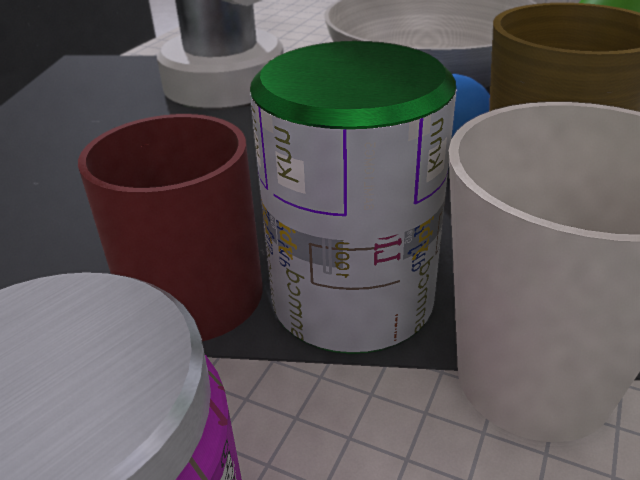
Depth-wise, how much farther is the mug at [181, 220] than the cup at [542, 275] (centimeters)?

6.0 cm

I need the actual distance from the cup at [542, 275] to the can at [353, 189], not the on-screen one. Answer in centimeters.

6.7 cm

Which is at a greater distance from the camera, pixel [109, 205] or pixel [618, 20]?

pixel [618, 20]

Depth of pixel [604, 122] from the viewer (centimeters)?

21.3 cm

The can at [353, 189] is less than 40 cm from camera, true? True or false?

true

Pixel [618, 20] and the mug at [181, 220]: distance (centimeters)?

20.2 cm

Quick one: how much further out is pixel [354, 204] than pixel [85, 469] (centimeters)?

10.7 cm

